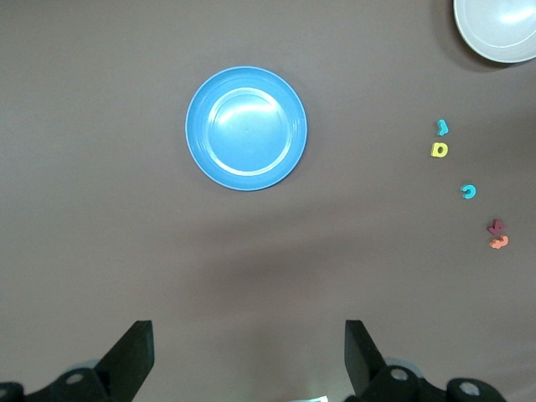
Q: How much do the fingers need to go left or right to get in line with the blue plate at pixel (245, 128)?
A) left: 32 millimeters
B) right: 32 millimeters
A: A
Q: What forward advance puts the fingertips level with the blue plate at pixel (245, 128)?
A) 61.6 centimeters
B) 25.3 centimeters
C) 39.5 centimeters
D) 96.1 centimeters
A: C
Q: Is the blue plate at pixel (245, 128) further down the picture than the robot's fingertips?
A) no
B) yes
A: A
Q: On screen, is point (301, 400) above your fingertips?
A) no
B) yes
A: A
